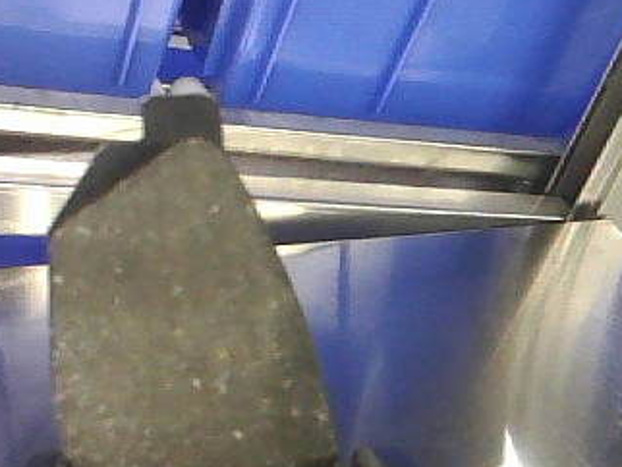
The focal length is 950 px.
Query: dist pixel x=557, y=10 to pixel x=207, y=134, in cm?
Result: 51.0 cm
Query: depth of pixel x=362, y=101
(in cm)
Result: 72.7 cm
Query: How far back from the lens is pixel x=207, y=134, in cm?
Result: 27.5 cm
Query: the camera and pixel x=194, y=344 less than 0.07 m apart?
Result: no
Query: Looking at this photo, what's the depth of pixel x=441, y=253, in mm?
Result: 673 mm
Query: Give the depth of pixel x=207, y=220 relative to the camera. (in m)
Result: 0.117 m
